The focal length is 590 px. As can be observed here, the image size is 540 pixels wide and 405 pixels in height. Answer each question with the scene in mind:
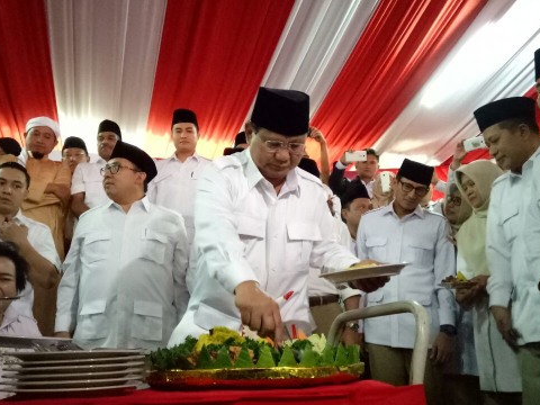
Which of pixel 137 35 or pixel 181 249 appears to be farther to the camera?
pixel 137 35

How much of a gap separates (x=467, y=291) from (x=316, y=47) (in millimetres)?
3275

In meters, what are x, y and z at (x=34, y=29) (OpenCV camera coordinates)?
(-2.02, -1.48, 5.12)

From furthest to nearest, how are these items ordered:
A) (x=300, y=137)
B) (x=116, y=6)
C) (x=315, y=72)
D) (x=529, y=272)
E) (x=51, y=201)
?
1. (x=315, y=72)
2. (x=116, y=6)
3. (x=51, y=201)
4. (x=529, y=272)
5. (x=300, y=137)

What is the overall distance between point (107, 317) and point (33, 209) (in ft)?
4.43

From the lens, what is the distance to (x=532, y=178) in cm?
257

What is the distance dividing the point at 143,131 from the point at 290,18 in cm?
227

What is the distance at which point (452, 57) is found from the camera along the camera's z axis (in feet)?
18.9

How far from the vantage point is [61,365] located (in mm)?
1087

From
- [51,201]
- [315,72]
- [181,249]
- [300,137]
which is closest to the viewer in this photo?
[300,137]

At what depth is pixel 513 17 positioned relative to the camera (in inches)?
207

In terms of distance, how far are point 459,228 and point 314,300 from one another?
37.5 inches

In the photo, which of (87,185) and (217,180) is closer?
(217,180)

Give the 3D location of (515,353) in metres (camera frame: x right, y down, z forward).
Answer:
(1.14, 0.70, 2.73)

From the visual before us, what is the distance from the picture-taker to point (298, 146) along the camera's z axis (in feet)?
6.90

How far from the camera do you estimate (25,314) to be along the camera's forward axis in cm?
291

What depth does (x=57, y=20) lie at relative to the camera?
16.5ft

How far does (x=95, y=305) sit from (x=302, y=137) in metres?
1.58

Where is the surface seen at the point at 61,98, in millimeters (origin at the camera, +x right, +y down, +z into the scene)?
(-2127, -1061, 6072)

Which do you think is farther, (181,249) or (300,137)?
(181,249)

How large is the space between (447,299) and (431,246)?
357 millimetres

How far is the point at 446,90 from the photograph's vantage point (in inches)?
250

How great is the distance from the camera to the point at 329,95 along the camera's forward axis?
248 inches
